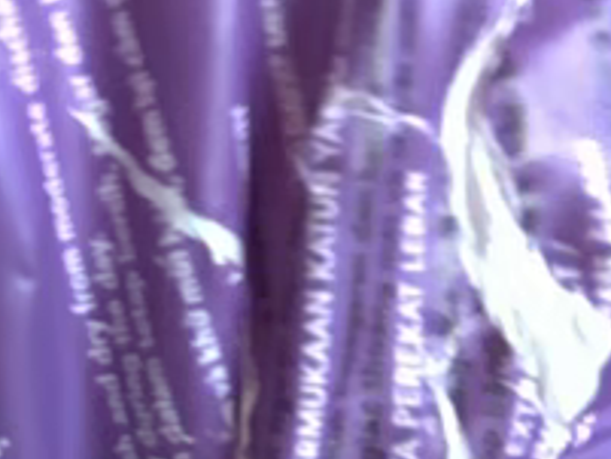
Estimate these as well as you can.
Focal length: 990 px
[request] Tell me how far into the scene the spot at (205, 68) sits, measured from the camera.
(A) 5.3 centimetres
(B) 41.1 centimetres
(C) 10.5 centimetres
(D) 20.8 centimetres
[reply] A
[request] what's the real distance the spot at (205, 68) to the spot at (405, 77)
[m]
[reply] 0.011 metres.
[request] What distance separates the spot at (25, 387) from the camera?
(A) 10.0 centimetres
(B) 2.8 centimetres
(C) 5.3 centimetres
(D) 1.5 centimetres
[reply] C
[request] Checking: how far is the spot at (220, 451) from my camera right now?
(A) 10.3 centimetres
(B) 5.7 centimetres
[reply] B
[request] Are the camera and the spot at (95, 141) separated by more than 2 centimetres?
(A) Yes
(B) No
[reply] A
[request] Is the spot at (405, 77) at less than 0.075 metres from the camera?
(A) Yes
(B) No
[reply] A
